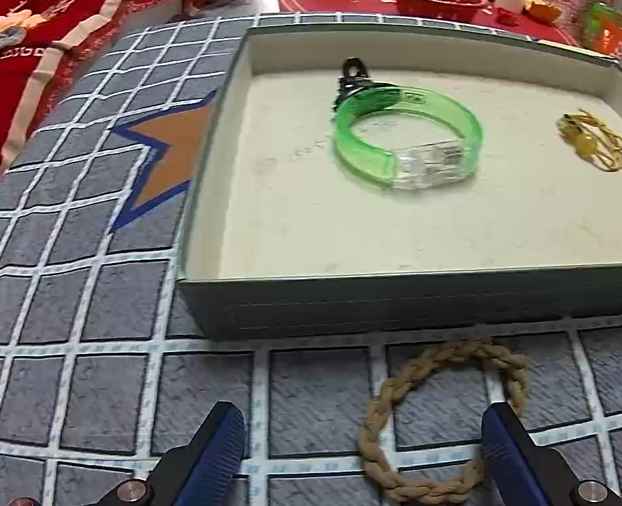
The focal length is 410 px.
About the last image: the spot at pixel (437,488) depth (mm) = 101
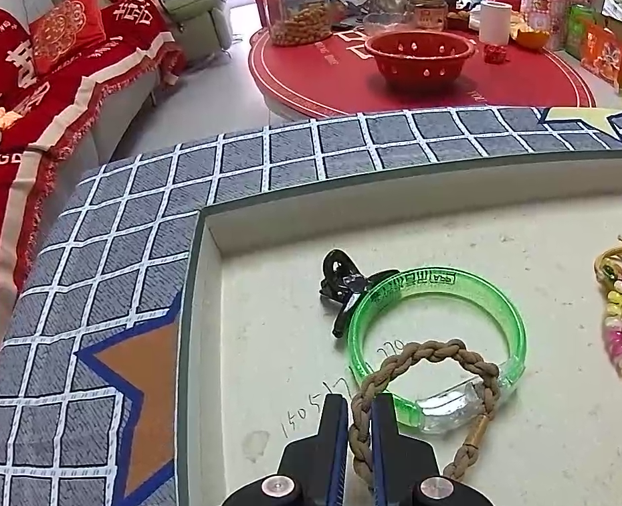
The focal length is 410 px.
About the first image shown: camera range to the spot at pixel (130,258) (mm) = 170
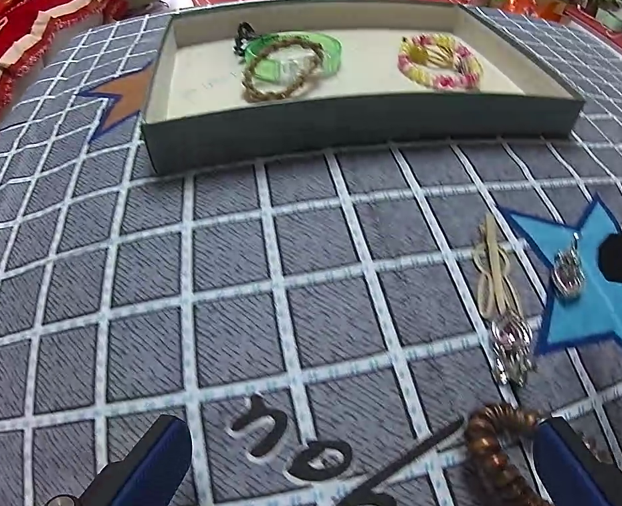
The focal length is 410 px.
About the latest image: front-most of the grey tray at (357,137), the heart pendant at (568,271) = heart pendant
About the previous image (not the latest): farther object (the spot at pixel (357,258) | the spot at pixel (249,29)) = spot at pixel (249,29)
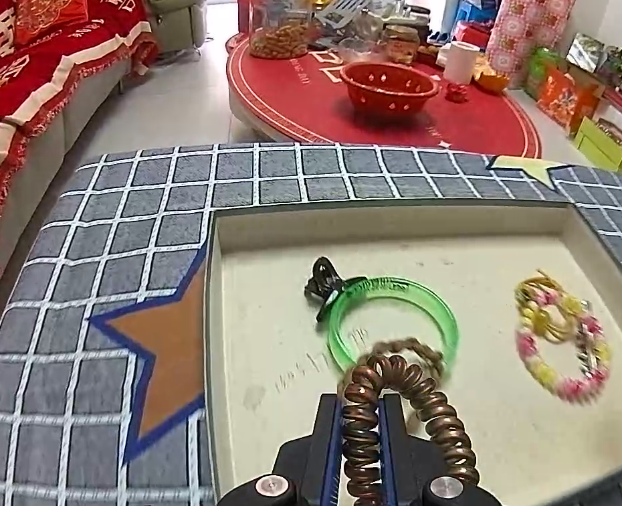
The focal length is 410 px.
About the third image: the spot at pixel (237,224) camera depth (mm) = 197
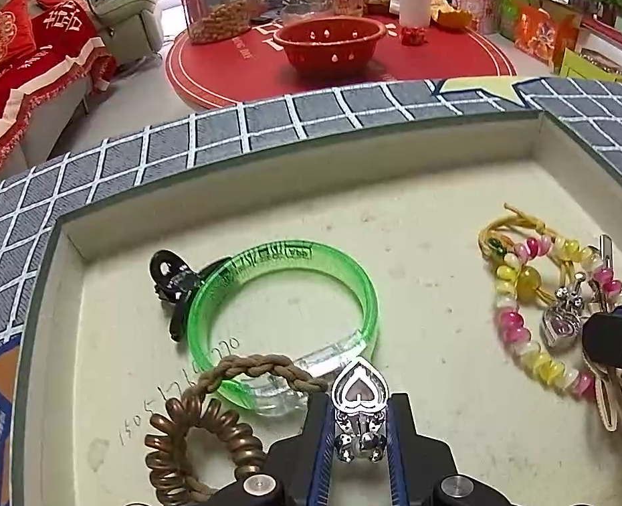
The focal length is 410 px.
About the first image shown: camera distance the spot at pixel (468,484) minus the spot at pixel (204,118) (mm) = -137
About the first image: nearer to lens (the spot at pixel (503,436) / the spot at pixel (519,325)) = spot at pixel (503,436)
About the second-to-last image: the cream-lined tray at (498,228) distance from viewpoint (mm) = 307
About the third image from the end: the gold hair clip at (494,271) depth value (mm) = 175
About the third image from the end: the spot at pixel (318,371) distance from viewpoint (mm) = 149
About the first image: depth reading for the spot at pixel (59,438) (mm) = 119
